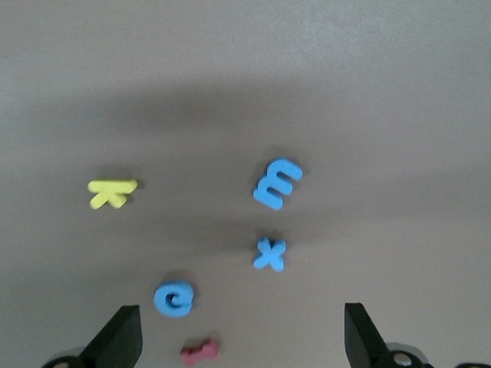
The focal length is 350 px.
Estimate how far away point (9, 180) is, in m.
0.26
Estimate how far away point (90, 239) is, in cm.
27.9
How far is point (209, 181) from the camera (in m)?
0.26
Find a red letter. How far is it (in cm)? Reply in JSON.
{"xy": [199, 353], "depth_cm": 30.7}
